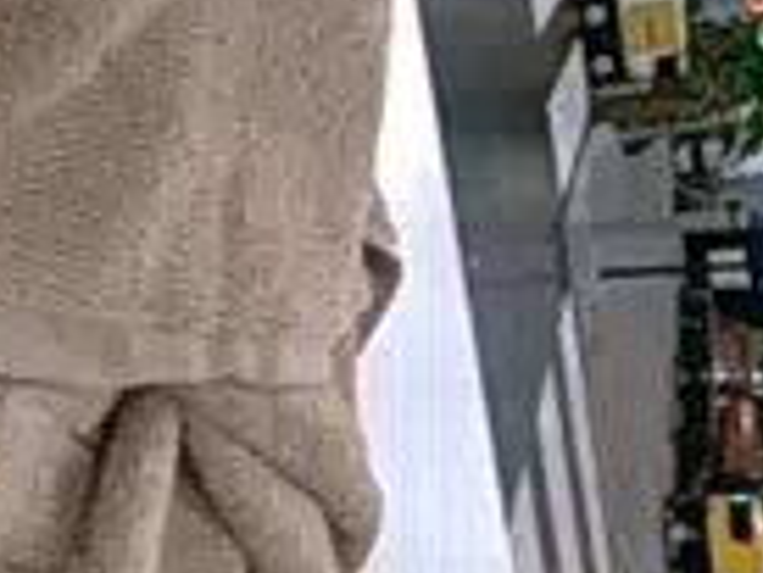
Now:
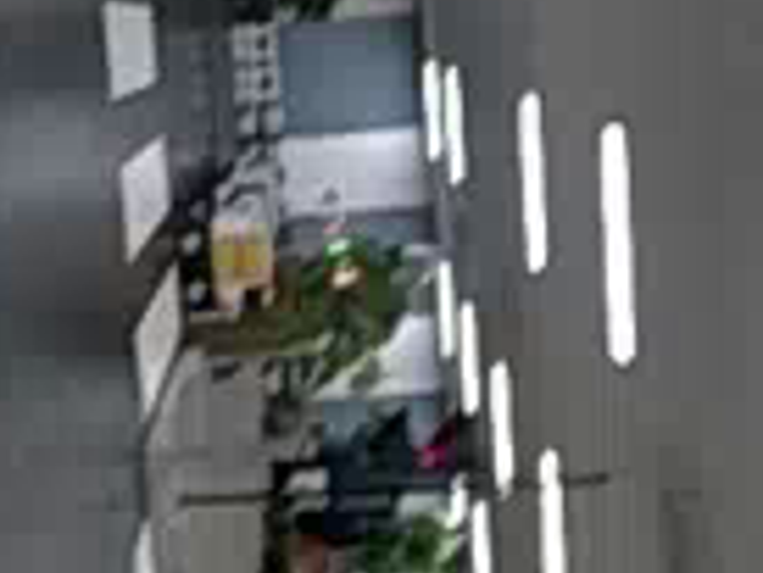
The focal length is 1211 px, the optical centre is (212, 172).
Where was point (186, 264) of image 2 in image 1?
[591, 37]
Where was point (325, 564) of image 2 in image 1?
[747, 345]
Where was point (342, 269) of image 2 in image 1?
out of view
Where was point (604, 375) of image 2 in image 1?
out of view
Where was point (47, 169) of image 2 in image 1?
out of view
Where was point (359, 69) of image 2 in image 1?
out of view
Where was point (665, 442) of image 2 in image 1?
out of view
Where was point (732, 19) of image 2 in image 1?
out of view
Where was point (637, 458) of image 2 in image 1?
out of view
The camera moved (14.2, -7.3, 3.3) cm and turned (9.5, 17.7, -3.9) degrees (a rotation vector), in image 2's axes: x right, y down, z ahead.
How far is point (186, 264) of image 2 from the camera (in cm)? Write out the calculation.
In image 1: (591, 37)
Lens distortion: small
Corrected for the turn = (591, 37) rotated by (-9.5, -17.7, 3.9) degrees = (205, 254)
Shift in x = 205 - 186 = 19 px
Pixels from centre = 205 - 212 = -7 px
Depth = (focal length * move right - pixels from centre * move ahead) / shift = (1211 * 14.2 - (-7) * 3.3) / 19 = (17196.2 - (-23.1)) / 19 = 17219.3 / 19 = 906.3 cm
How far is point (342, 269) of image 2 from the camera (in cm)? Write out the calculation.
In image 1: out of view, so can't triangulate
Depth: about 954.2 cm
